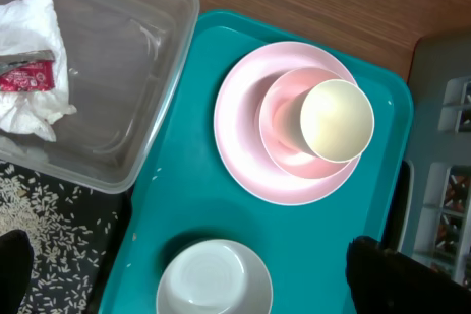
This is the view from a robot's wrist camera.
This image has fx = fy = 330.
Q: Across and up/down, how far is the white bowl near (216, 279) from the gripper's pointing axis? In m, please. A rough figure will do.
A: right: 0.03, then down: 0.24
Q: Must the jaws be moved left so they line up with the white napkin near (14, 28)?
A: Yep
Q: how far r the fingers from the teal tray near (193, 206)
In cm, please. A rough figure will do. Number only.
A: 28
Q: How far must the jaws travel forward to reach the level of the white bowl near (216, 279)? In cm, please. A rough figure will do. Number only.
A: 19
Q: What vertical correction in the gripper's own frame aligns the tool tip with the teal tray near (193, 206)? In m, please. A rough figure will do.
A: down: 0.17
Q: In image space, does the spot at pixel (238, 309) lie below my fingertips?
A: Yep
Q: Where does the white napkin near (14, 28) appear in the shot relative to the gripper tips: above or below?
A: Above
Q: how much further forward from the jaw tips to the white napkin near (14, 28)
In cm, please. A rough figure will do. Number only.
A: 26
